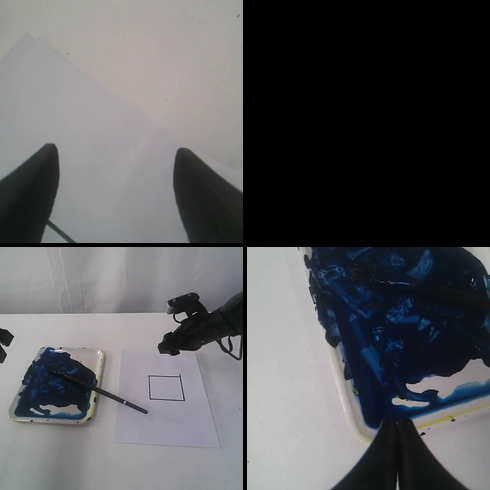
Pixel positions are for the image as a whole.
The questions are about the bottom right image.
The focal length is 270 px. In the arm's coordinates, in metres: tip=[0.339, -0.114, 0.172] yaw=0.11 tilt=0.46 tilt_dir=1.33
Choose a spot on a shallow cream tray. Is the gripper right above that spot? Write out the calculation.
Shallow cream tray: at (346, 406)
Where the gripper would land: (369, 409)
Gap right in the image ~ -0.023 m
Gap up in the image ~ 0.003 m
Image right, in the arm's axes = (cos(yaw), sin(yaw)) = (cos(0.11), sin(0.11)) = (0.994, 0.110)
Image up, in the arm's axes = (-sin(yaw), cos(yaw)) = (-0.110, 0.994)
Move = gap right * image right + gap up * image up = -0.023 * (0.994, 0.110) + 0.003 * (-0.110, 0.994) = (-0.023, 0.000) m
Target = tip + move = (0.339, -0.114) + (-0.023, 0.000) = (0.316, -0.114) m
Distance to move = sqrt((-0.023)**2 + 0.000**2) = 0.023 m
Lined up (within 0.02 m)? 0.023 >= 0.02, so no
